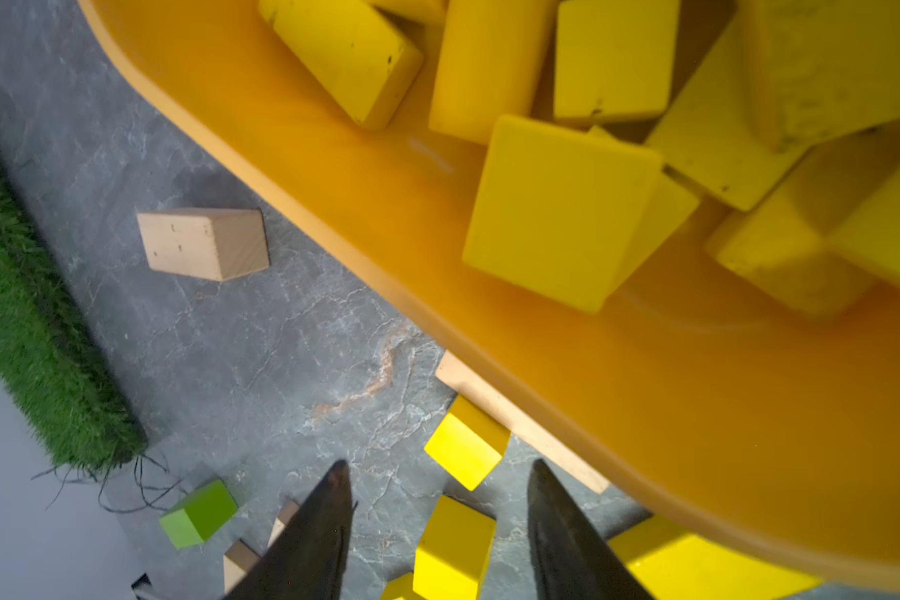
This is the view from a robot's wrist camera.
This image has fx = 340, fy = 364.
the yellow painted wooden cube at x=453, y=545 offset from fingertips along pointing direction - 2.8 cm.
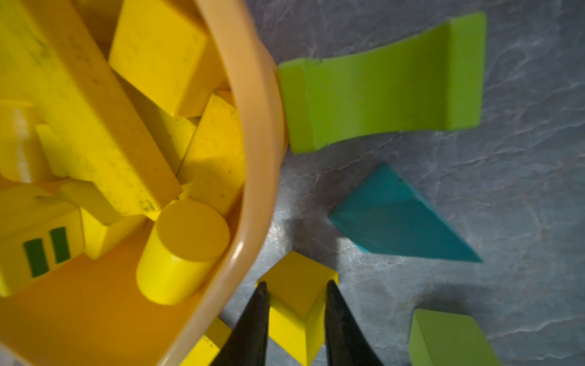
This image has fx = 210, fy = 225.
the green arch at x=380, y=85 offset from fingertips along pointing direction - 1.9 cm.
